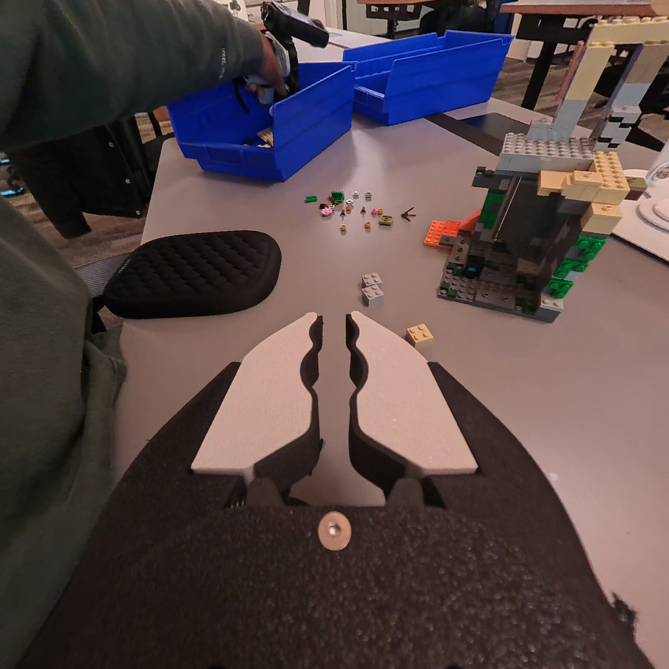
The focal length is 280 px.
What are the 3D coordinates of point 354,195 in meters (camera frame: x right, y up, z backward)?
(0.029, 0.201, -0.407)

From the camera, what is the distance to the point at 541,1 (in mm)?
1523

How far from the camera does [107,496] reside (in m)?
0.172

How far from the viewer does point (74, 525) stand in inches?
5.94

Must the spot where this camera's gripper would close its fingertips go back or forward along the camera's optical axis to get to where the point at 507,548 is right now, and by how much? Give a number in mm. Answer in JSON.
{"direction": "back", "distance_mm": 97}

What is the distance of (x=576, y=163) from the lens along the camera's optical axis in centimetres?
21.9

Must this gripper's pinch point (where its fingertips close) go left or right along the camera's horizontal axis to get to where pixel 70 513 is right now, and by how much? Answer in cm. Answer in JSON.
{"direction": "left", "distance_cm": 14.4}

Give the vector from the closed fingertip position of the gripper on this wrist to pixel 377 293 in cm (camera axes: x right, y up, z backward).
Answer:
(4.0, 3.0, -12.1)

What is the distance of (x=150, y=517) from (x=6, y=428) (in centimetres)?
16.4

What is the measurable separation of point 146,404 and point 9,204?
183mm

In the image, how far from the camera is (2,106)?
24.9cm

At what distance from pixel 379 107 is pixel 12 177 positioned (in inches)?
140.84

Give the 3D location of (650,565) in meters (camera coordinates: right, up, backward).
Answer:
(0.159, -0.116, -0.141)

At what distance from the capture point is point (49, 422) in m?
0.168

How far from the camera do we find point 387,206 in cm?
38.7

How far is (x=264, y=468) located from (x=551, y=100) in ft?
13.915

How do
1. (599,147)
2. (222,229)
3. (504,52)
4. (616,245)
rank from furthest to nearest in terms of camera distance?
(504,52)
(222,229)
(616,245)
(599,147)

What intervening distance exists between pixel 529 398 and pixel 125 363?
1.079 ft

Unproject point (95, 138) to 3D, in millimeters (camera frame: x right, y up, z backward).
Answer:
(-818, 672, -962)

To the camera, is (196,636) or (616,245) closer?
(196,636)

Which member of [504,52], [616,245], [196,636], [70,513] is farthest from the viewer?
[504,52]

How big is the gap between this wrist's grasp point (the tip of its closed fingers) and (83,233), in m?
1.358

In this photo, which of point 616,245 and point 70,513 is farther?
point 616,245

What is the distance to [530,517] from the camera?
2.16 inches

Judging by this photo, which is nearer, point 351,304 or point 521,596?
point 521,596

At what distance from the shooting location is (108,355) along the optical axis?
24.7 centimetres

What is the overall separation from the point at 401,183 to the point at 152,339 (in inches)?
15.52
